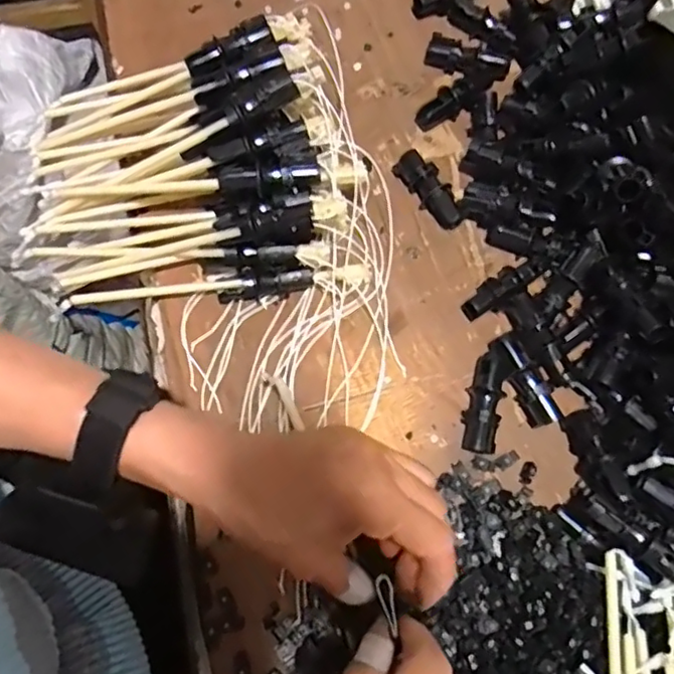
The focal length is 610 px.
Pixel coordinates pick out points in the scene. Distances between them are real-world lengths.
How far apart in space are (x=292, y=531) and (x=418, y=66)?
1.280 ft

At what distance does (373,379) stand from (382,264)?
0.09m

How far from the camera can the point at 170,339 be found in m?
0.42

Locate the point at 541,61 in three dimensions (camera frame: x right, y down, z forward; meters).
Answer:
(0.147, -0.197, 0.438)

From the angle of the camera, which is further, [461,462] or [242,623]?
[461,462]

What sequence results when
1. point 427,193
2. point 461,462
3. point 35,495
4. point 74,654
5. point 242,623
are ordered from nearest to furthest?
point 35,495, point 74,654, point 242,623, point 461,462, point 427,193

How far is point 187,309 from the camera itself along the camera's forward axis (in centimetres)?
42.8

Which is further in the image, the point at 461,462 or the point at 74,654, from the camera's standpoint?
the point at 461,462

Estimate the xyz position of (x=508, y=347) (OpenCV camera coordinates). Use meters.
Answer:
(0.115, 0.007, 0.410)

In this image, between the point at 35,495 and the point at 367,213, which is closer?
the point at 35,495

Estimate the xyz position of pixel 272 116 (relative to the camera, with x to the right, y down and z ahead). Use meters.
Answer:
(-0.042, -0.142, 0.395)

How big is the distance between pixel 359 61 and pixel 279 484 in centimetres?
36.8

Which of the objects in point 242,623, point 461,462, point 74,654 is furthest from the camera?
point 461,462

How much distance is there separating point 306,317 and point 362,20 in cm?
26.5

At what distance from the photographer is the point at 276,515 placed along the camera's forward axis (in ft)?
0.90

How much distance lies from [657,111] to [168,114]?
341mm

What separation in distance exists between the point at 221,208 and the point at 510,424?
9.67 inches

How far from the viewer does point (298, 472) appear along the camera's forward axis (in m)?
0.28

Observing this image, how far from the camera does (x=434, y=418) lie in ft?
1.37

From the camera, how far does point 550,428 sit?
0.42 metres

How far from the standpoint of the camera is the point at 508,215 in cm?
42.9

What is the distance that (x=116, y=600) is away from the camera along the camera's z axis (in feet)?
1.17

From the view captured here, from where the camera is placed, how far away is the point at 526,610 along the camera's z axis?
1.183ft
